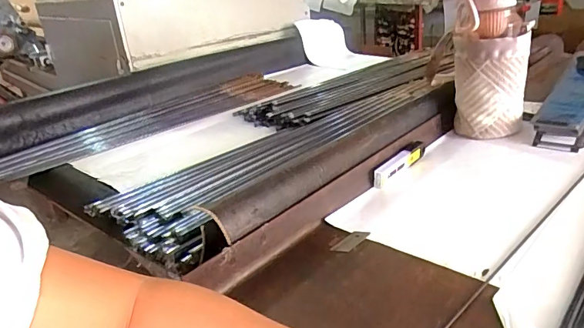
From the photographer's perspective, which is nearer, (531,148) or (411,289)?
(411,289)

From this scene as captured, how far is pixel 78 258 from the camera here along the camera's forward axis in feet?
0.977

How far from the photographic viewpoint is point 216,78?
1.139m

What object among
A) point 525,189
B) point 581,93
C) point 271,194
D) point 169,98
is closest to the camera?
point 271,194

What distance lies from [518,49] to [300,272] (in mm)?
459

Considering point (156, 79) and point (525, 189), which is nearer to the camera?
point (525, 189)

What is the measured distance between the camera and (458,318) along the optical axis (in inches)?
14.47

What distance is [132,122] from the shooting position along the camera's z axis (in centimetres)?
96.8

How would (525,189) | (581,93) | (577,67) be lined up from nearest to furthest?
(525,189) < (581,93) < (577,67)

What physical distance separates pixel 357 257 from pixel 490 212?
183 millimetres

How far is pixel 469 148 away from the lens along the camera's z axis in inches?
26.83

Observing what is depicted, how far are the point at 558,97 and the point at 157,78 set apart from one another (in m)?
0.875

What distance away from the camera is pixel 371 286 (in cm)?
41.2

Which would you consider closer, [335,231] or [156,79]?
[335,231]

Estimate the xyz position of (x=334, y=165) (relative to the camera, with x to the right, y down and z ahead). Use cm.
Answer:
(5.2, 0.2, 53.8)

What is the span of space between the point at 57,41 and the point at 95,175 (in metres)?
1.098

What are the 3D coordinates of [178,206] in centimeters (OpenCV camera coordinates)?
(-14.7, 5.5, 56.6)

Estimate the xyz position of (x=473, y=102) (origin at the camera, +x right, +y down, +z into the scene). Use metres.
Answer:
(0.281, -0.096, 0.679)

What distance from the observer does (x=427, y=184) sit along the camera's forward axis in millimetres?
605

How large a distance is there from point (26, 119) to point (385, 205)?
0.745 metres

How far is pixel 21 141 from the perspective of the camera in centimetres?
87.2

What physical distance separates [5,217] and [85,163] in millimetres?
566

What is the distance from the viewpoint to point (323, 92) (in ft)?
3.215
